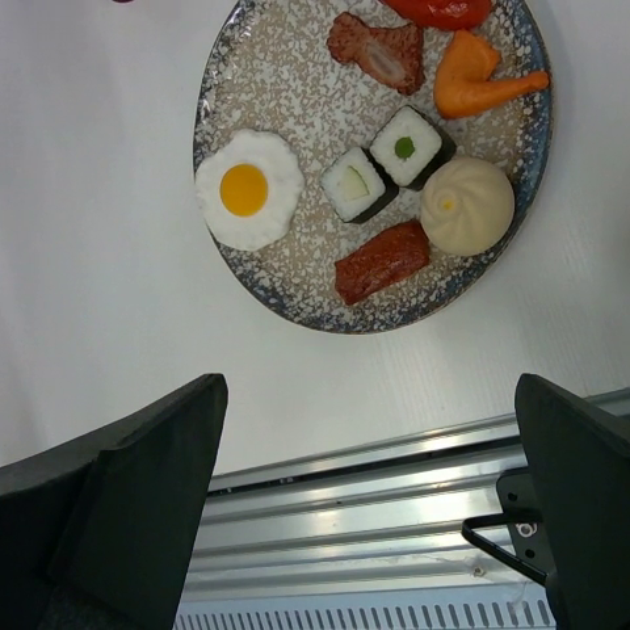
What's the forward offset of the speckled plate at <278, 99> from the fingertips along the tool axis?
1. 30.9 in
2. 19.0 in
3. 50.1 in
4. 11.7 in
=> 4
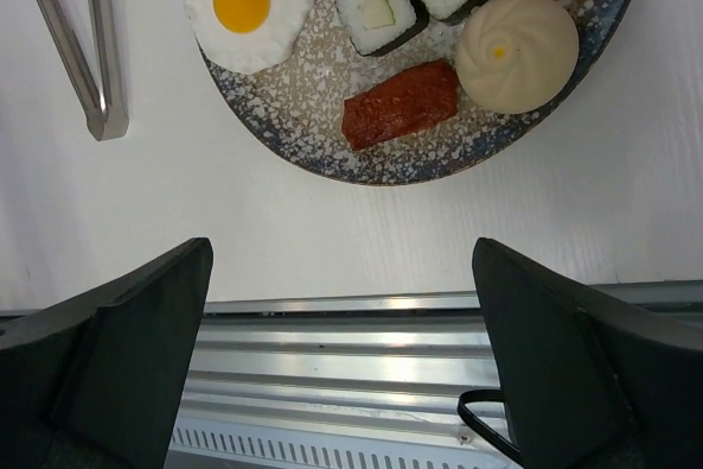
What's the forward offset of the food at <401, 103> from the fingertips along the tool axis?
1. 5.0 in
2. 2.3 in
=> 1
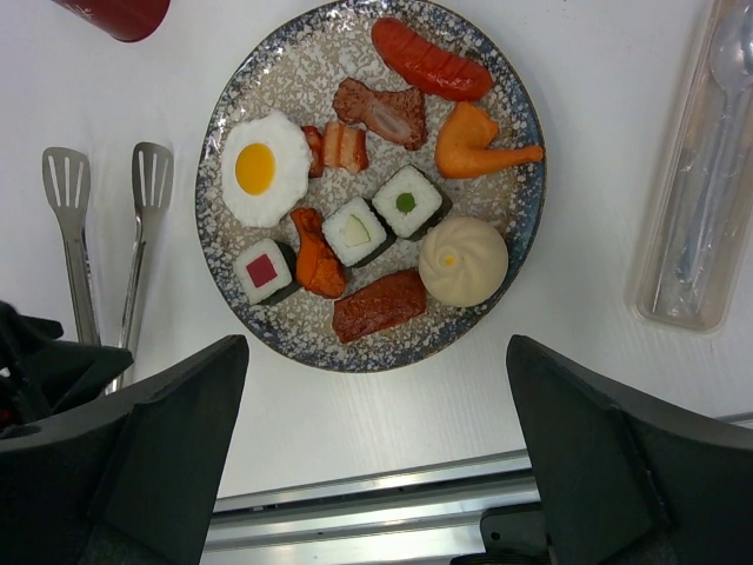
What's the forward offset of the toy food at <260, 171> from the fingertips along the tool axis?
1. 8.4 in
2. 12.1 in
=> 1
